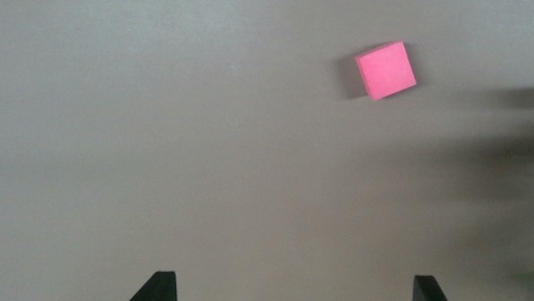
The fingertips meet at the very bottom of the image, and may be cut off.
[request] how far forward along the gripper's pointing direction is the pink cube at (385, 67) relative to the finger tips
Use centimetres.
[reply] Around 36.6 centimetres
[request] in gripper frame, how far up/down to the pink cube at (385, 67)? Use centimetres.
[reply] Up by 13.0 centimetres
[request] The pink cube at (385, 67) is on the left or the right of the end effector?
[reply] Right
